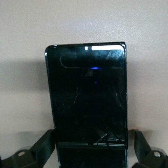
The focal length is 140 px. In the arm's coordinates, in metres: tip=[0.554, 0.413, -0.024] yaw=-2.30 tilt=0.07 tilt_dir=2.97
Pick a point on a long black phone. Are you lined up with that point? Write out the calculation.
Long black phone: at (88, 101)
Going straight down, the gripper lands at: (95, 133)
Error right in the picture ≈ -0.006 m
Error up in the picture ≈ 0.051 m
Picture right, in the arm's axes = (cos(yaw), sin(yaw)) = (cos(-2.30), sin(-2.30)) = (-0.666, -0.746)
Picture up, in the arm's axes = (-sin(yaw), cos(yaw)) = (0.746, -0.666)
Move = error right × picture right + error up × picture up = -0.006 × (-0.666, -0.746) + 0.051 × (0.746, -0.666) = (0.042, -0.029) m
Goal = tip + move = (0.554, 0.413) + (0.042, -0.029) = (0.596, 0.384) m
Length of the move = √(0.042² + (-0.029)²) = 0.051 m
Lined up (within 0.02 m)? 0.051 ≥ 0.02, so no
